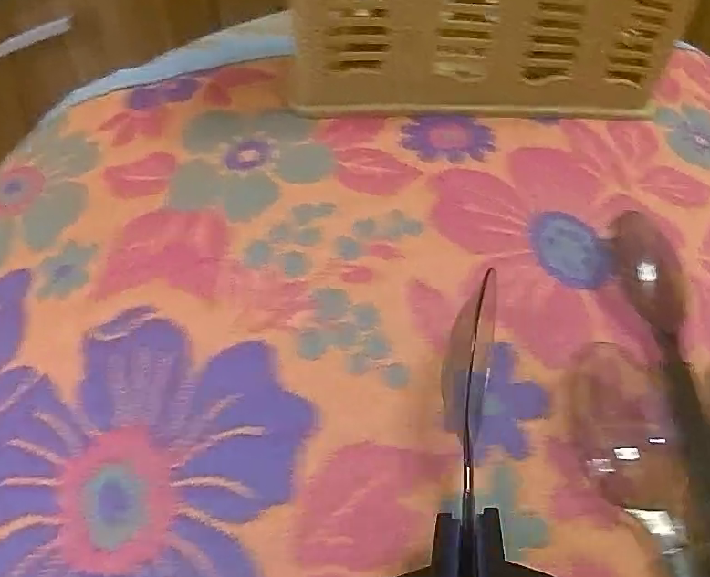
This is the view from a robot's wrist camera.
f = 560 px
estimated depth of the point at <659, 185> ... 22.1 centimeters.
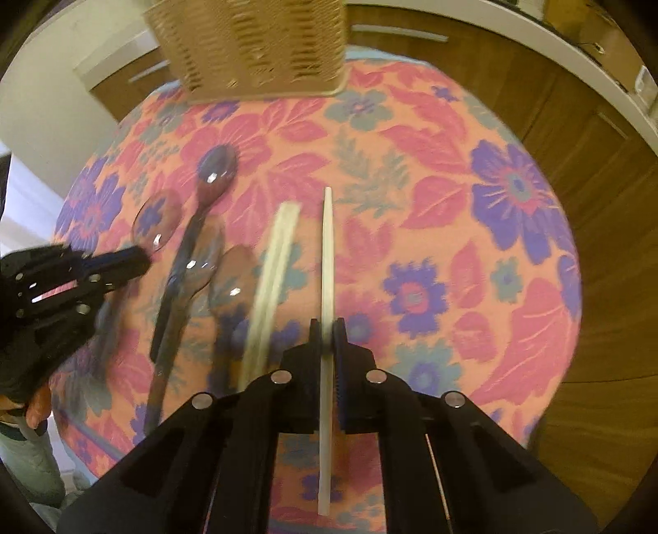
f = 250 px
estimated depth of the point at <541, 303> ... 12.8 centimeters.
